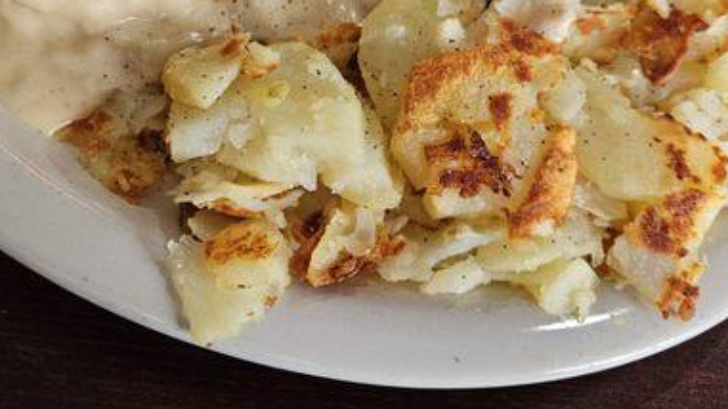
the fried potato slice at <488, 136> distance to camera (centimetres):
34
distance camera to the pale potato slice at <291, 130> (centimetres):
33
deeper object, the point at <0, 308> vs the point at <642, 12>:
point at <642, 12>
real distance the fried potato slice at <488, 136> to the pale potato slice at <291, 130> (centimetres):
5
